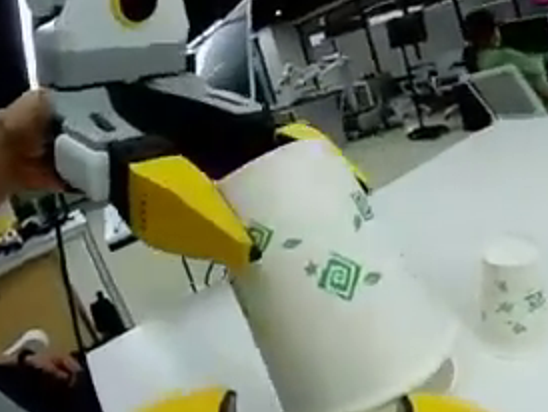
Q1. Tell me how wide the paper cup located at (353,335) is. Tell me briefly.
A1. Probably around 5.5 centimetres.

